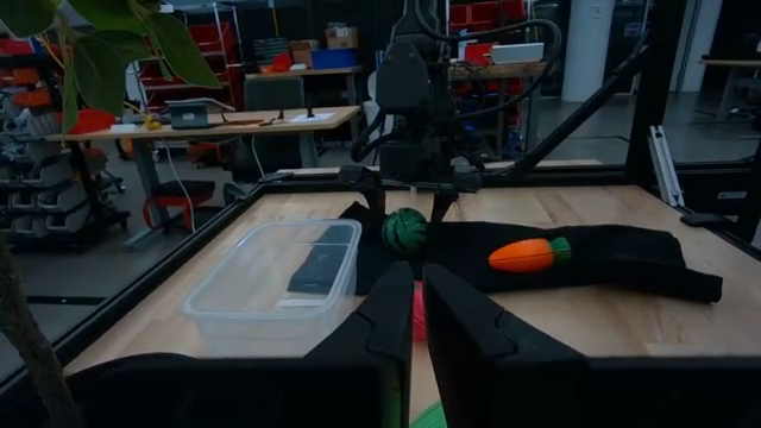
The carrot near [527, 256] is roughly 38 millimeters across.
The camera's distance to the carrot near [527, 256] comes out to 447 millimeters.
The longest visible dimension of the carrot near [527, 256] is 95 millimeters.
